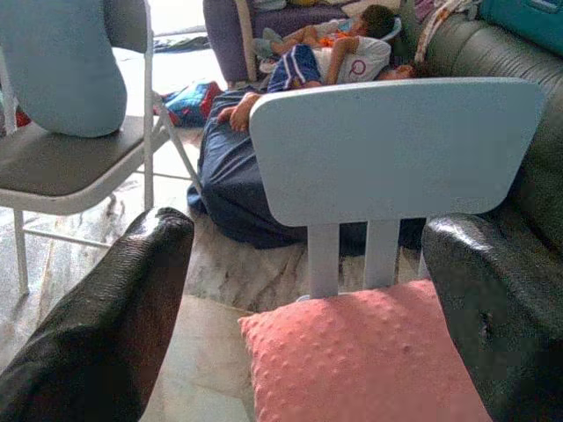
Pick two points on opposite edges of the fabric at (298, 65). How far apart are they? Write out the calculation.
Physical size ~ 13.7 cm
Edge pixels: (272, 74), (315, 61)
Size in pixels = sqrt((315 - 272)**2 + (74 - 61)**2) = 45 px
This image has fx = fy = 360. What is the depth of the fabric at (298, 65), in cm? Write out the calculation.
Distance = focal length * physical size / size in pixels = 360 * 13.7 / 45 = 109.6 cm
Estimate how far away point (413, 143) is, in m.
0.421
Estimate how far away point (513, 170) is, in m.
0.446
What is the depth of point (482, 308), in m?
0.073
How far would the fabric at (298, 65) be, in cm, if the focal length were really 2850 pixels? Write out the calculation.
Distance = focal length * physical size / size in pixels = 2850 * 13.7 / 45 = 867.7 cm
